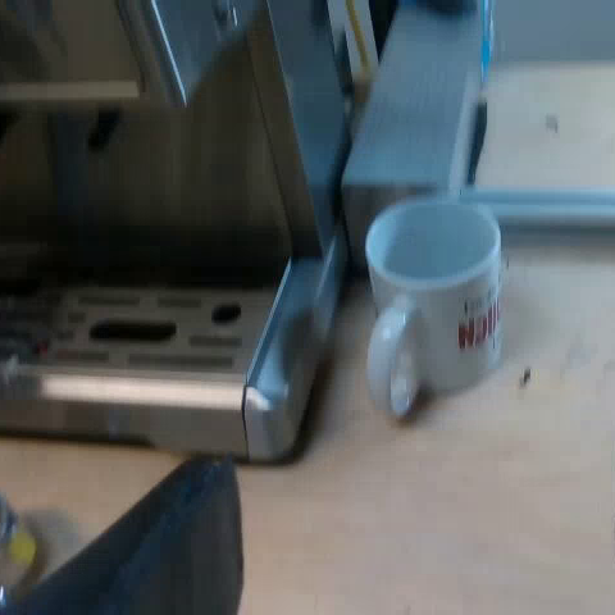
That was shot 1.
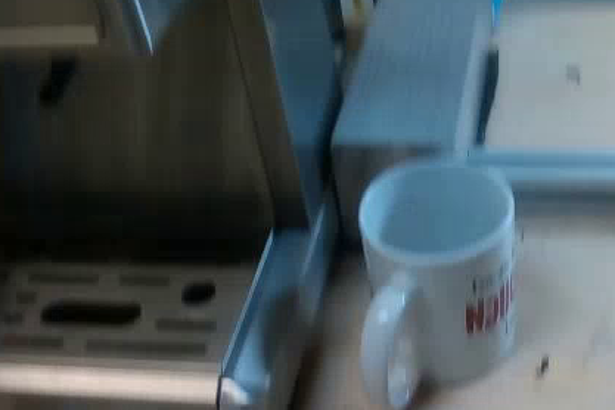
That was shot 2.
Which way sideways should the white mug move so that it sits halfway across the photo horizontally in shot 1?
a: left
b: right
a
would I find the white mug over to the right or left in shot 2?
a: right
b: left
a
